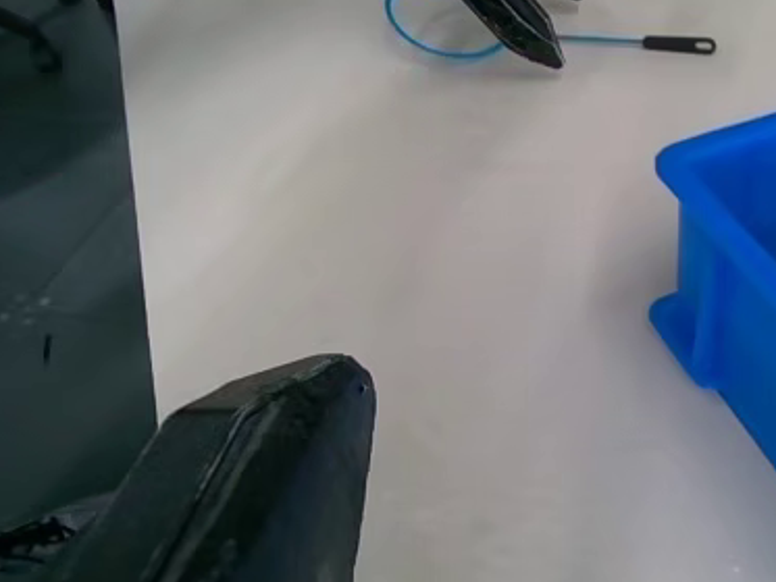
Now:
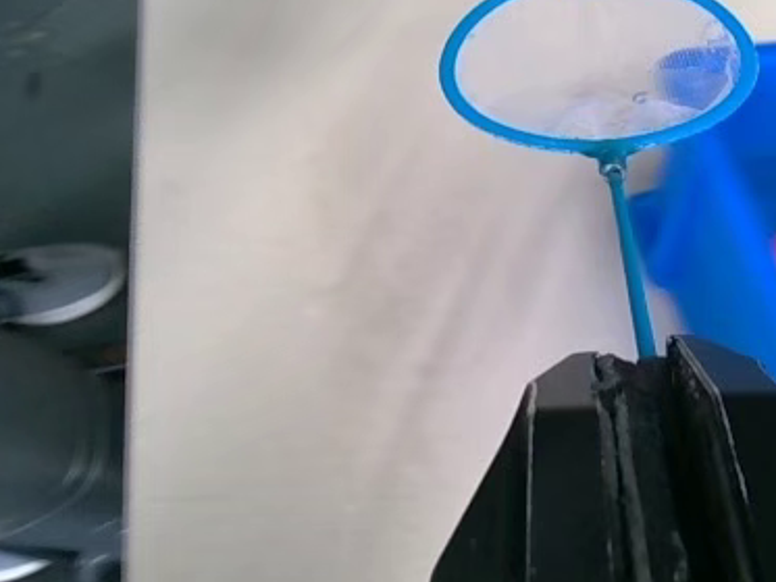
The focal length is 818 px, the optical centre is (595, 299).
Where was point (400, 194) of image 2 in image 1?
[424, 351]
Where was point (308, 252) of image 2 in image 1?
hidden
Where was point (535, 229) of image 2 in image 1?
[569, 355]
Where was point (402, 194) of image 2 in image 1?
[427, 351]
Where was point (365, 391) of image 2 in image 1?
[429, 563]
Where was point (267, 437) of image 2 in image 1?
out of view
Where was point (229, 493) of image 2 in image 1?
out of view
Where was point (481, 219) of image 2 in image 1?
[512, 358]
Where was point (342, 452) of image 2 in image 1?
out of view
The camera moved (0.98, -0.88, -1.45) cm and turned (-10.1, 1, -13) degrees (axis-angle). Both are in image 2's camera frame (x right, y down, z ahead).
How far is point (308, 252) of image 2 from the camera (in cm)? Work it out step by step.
Match in image 1: hidden, so can't triangulate
Depth by eye ≈ 31.0 cm
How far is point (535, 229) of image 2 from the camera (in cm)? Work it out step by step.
Match in image 1: (569, 355)
Lens distortion: small
Corrected for the turn = (569, 355) rotated by (10.1, -1, 13) degrees = (559, 203)
Disparity in y = 203 - 229 = -26 px
Pixels from centre = 203 - 299 = -96 px
Depth = (focal length * move down - pixels from centre * move ahead) / disparity = (818 * (-0.88) - (-96) * (-1.45)) / (-26) = (-719.84 - 139.2) / (-26) = -859.04 / (-26) = 33.0 cm
